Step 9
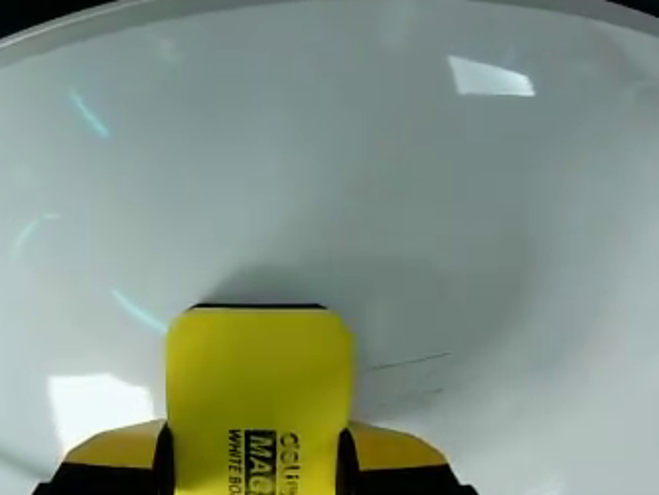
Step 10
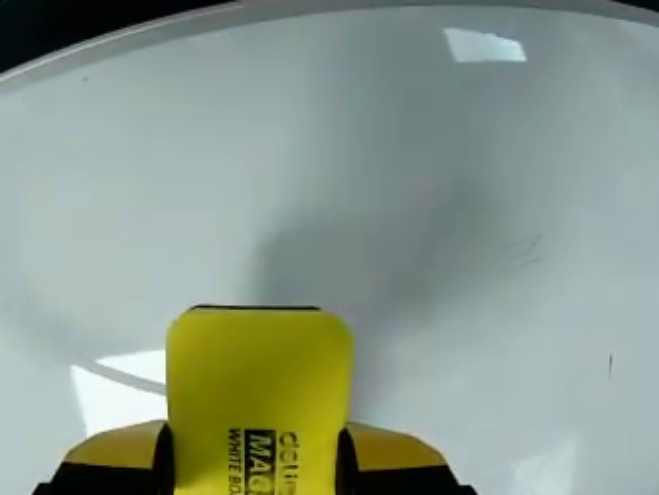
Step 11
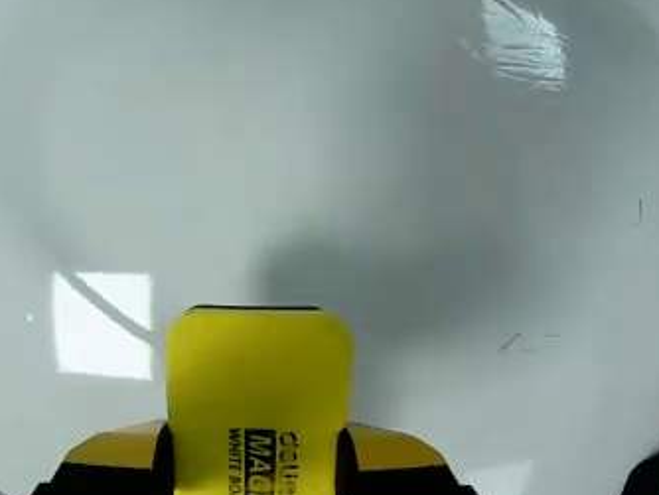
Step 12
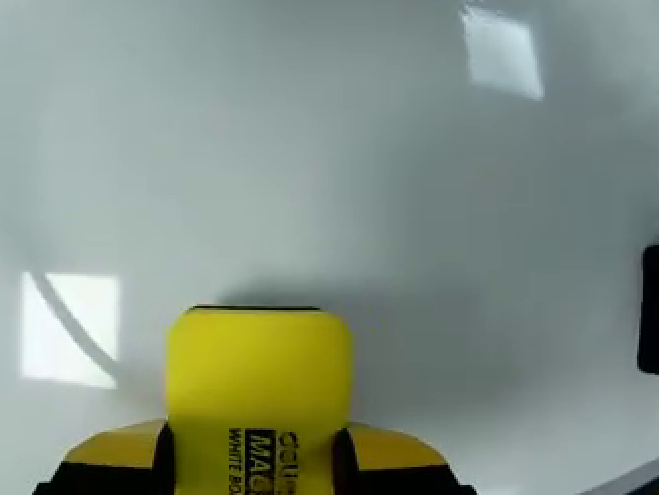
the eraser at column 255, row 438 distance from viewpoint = 9.6 cm
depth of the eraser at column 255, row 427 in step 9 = 9.3 cm
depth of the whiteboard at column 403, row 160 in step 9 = 14.0 cm
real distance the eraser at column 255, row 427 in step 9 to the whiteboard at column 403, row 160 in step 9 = 9.7 cm
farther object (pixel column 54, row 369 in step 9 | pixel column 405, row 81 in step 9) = pixel column 405, row 81 in step 9
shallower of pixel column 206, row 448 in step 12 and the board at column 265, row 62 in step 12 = pixel column 206, row 448 in step 12
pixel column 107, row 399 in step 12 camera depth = 13.3 cm
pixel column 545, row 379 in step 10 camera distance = 20.9 cm
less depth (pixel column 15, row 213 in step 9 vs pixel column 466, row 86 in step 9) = pixel column 15, row 213 in step 9
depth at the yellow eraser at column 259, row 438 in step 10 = 9.3 cm
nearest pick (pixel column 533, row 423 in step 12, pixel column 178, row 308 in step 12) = pixel column 178, row 308 in step 12
